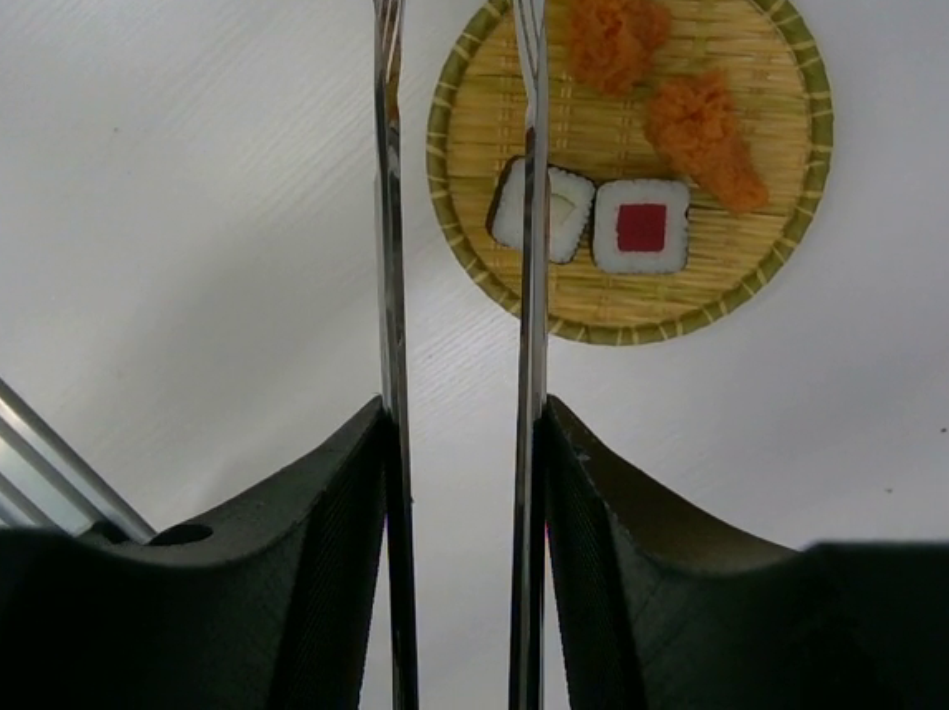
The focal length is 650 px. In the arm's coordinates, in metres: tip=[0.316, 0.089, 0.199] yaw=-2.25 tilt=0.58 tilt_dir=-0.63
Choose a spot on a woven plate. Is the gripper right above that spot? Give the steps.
Woven plate: at (737, 23)
Spot straight below the gripper: (479, 261)
Gap right in the image ≈ 0.110 m
Gap up in the image ≈ 0.104 m
Image right, in the arm's axes = (cos(yaw), sin(yaw)) = (cos(-2.25), sin(-2.25)) = (-0.628, -0.778)
Image up, in the arm's axes = (-sin(yaw), cos(yaw)) = (0.778, -0.628)
Move = gap right * image right + gap up * image up = 0.110 * (-0.628, -0.778) + 0.104 * (0.778, -0.628) = (0.012, -0.151) m
New position = tip + move = (0.316, 0.089) + (0.012, -0.151) = (0.328, -0.062) m
Length of the move = sqrt(0.012^2 + (-0.151)^2) = 0.151 m
Lined up (within 0.02 m)? 0.151 >= 0.02, so no
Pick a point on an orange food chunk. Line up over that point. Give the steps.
Orange food chunk: at (694, 129)
Spot straight below the gripper: (479, 261)
Gap right in the image ≈ 0.088 m
Gap up in the image ≈ 0.061 m
Image right, in the arm's axes = (cos(yaw), sin(yaw)) = (cos(-2.25), sin(-2.25)) = (-0.628, -0.778)
Image up, in the arm's axes = (-sin(yaw), cos(yaw)) = (0.778, -0.628)
Move = gap right * image right + gap up * image up = 0.088 * (-0.628, -0.778) + 0.061 * (0.778, -0.628) = (-0.008, -0.107) m
New position = tip + move = (0.316, 0.089) + (-0.008, -0.107) = (0.308, -0.018) m
Length of the move = sqrt((-0.008)^2 + (-0.107)^2) = 0.107 m
Lined up before the move (within 0.02 m)? 0.107 >= 0.02, so no
